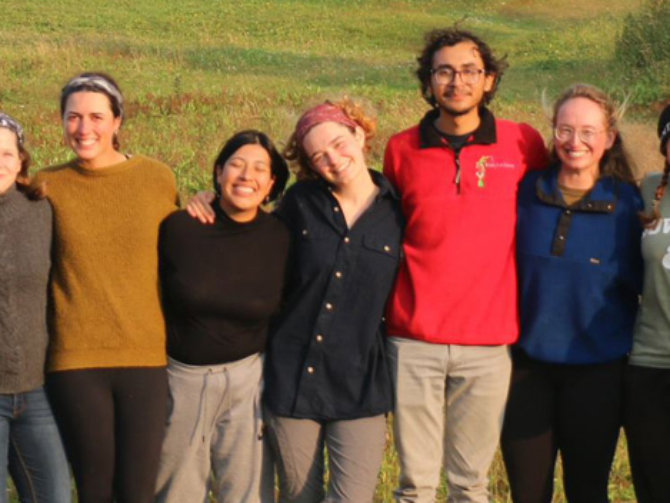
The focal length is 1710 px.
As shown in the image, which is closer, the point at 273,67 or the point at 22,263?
the point at 22,263

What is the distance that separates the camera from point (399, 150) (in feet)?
18.2

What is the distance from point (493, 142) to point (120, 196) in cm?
119

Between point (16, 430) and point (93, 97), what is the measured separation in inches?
42.2

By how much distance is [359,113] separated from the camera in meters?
5.52

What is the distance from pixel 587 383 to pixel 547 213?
539 millimetres

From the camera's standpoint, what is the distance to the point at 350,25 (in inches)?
909

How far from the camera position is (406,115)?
47.1 feet

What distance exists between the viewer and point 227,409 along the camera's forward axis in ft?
17.8

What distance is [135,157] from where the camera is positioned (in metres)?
5.50

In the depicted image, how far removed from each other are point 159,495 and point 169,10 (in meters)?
19.5

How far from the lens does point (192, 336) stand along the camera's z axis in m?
5.36

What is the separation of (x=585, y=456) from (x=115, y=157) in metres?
1.76

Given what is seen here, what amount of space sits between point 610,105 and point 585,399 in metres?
0.96

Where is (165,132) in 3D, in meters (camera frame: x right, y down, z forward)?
(-1.35, -0.95, 13.50)

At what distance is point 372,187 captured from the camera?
5445mm

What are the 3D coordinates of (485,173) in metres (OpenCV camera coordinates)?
(0.47, -0.25, 5.40)

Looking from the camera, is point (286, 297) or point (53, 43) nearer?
point (286, 297)

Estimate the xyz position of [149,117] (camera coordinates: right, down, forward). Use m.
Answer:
(-1.56, -1.12, 14.27)

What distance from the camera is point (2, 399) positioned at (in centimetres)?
523

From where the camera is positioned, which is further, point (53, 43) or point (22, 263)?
point (53, 43)
